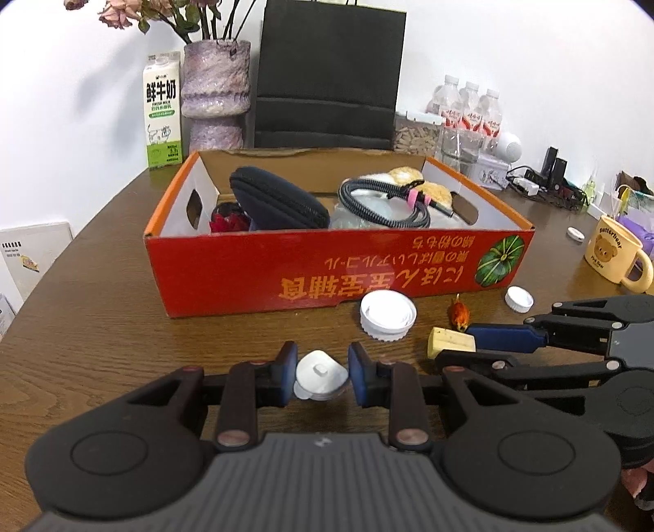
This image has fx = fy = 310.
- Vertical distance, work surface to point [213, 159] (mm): 59
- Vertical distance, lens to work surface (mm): 161
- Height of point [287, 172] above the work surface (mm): 37
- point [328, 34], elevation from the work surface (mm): 254
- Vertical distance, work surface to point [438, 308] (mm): 0
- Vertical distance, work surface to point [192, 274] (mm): 43
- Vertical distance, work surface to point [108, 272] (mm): 0
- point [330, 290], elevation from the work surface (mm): 21
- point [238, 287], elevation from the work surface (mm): 30
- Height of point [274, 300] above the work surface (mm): 15
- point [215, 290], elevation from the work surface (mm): 29
